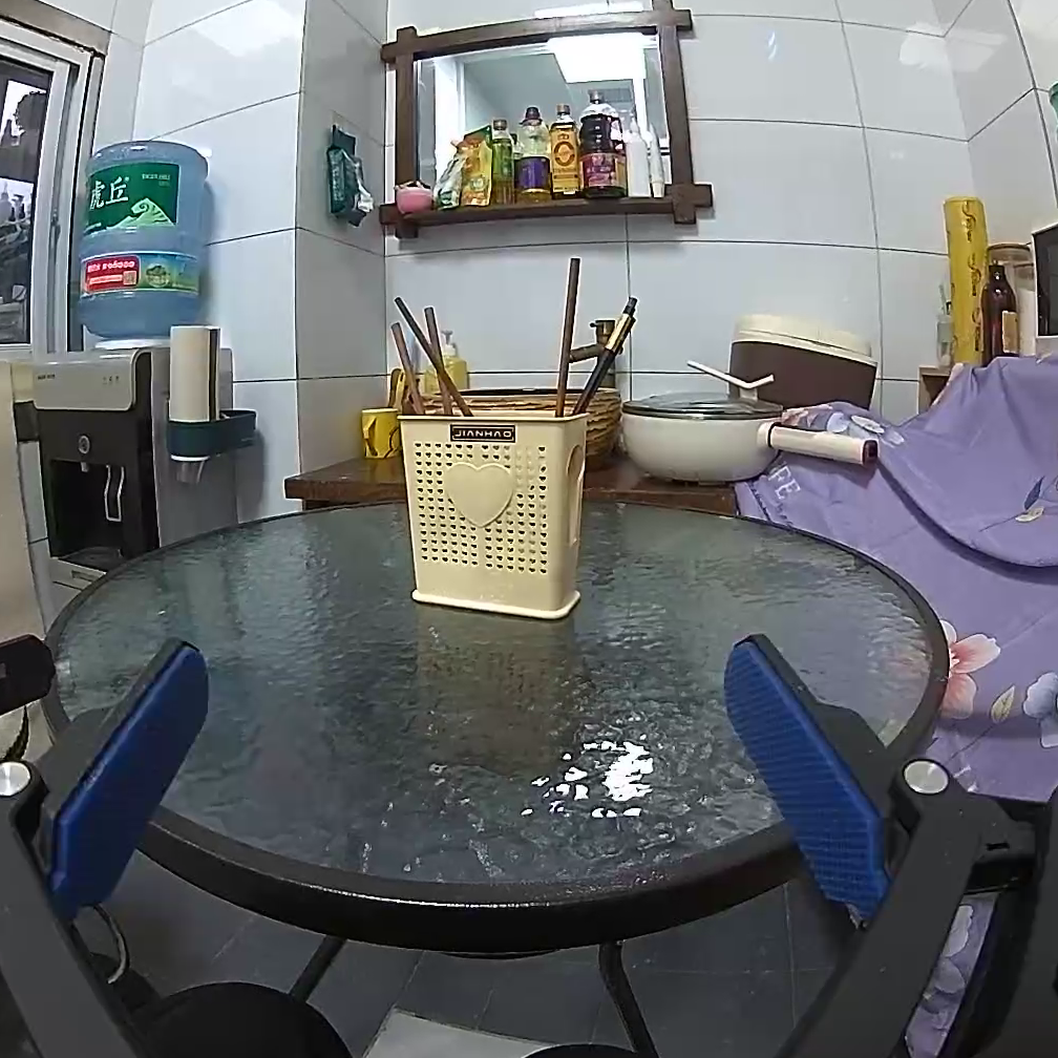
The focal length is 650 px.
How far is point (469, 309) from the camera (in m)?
1.515
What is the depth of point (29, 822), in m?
0.063
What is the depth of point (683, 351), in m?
1.373
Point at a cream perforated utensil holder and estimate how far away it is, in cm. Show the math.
Location: (490, 484)
Opposite edges: (488, 610), (493, 414)
Apparent size = √((493 − 488)² + (610 − 414)²) = 196 px
Real size ≈ 15.7 cm
Distance = focal length × real size / apparent size = 650 × 15.7 / 196 = 52.1 cm
